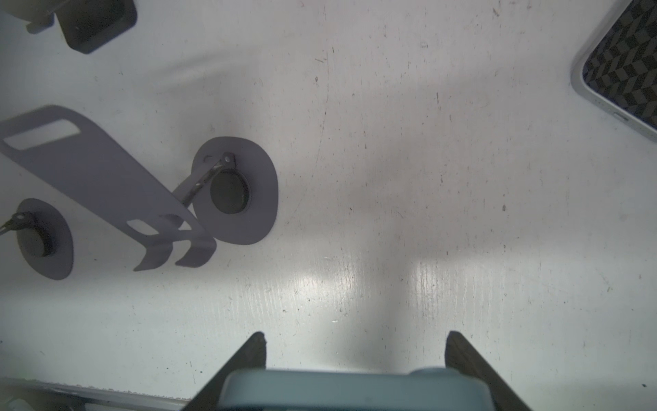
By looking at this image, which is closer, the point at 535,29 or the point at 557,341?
the point at 535,29

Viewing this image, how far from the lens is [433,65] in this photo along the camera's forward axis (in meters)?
0.148

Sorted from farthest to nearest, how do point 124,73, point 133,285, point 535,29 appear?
point 133,285 > point 124,73 > point 535,29

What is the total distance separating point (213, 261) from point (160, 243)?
0.243ft

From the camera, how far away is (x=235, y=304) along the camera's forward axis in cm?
20.8

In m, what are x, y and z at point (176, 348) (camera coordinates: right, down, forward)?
(-0.178, 0.124, 0.231)

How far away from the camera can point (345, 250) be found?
179mm

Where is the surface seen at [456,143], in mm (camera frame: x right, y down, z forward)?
(69, -47, 152)

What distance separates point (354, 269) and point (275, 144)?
0.110 metres

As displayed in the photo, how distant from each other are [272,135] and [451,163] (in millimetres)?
133

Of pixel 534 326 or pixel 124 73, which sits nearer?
pixel 534 326

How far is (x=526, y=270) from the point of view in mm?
156

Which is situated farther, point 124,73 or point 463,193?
point 124,73

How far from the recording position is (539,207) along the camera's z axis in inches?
5.84

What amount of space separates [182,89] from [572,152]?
0.927ft

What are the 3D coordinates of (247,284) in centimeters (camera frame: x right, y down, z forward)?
(-9.2, 5.6, 20.2)

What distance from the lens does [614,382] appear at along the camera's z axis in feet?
0.509

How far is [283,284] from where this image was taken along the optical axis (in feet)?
0.639

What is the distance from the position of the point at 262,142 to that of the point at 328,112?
5.7 centimetres

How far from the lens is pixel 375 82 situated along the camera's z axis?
156 millimetres

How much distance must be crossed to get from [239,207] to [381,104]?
13.3cm

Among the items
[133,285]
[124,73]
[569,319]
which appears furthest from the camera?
[133,285]

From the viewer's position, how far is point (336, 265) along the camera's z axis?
0.183m
